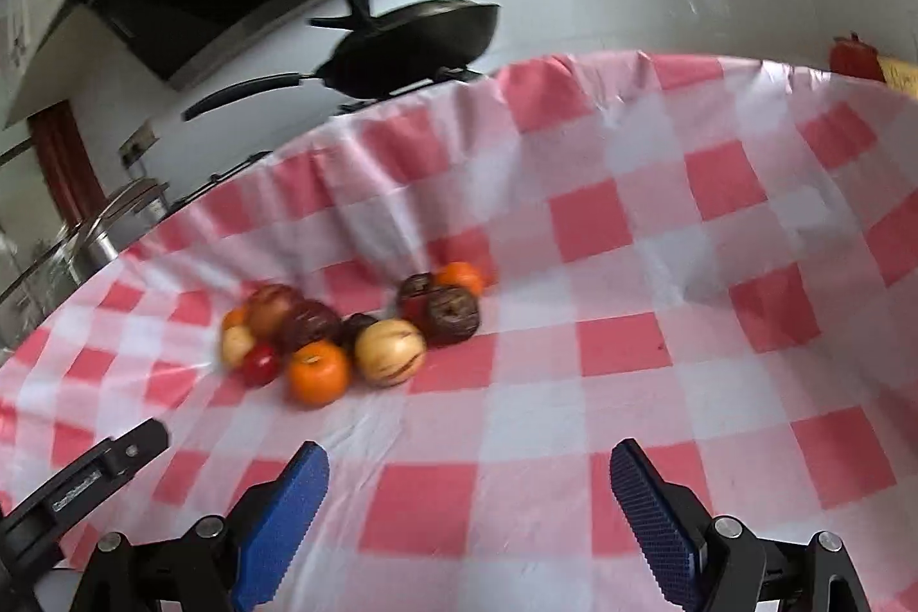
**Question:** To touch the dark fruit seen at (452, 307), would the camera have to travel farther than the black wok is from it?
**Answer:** No

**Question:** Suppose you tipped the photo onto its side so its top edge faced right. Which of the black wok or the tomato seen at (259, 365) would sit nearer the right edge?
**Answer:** The black wok

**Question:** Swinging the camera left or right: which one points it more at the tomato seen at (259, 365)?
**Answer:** Left

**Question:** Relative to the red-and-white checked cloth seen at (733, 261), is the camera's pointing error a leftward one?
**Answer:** Yes

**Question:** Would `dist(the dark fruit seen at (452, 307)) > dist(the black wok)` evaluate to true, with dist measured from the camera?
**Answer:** No

